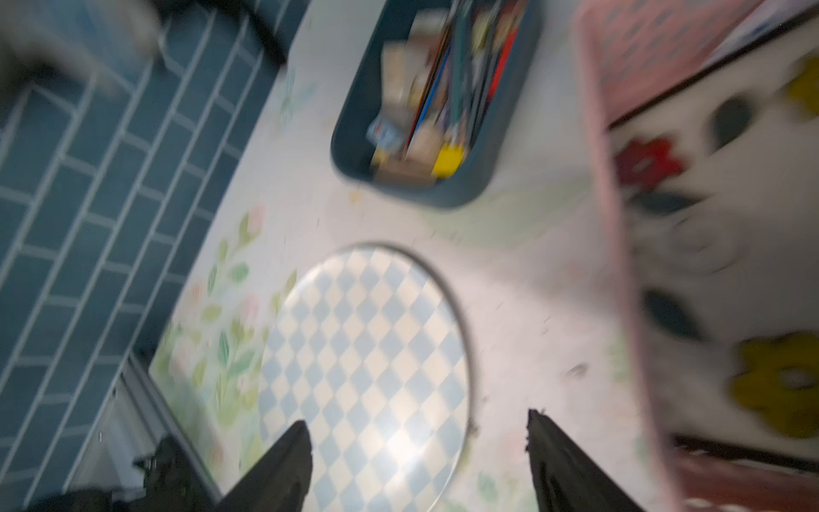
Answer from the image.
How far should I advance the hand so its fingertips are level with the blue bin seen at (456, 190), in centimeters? 19.0 centimeters forward.
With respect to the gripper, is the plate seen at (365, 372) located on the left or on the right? Left, as far as I can tell.
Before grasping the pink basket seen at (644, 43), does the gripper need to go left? no
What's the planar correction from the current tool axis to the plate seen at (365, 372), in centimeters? In the gripper's own frame, pointing the fingers straight at the plate seen at (365, 372) calls for a shift of 5.1 centimeters left and 13.2 centimeters down.
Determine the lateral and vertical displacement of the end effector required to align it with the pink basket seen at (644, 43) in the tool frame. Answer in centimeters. It's 16.7 centimeters right and 13.0 centimeters up in the gripper's frame.
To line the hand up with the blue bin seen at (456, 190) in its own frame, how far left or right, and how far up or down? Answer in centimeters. The in-plane displacement from the gripper axis to the blue bin seen at (456, 190) amounts to 3.6 centimeters right and 3.0 centimeters up.
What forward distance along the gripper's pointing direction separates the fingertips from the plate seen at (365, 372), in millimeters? 152 millimeters ahead.
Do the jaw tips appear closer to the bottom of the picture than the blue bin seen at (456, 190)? Yes.
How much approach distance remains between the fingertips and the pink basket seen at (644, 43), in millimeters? Roughly 195 millimeters ahead of the tips.
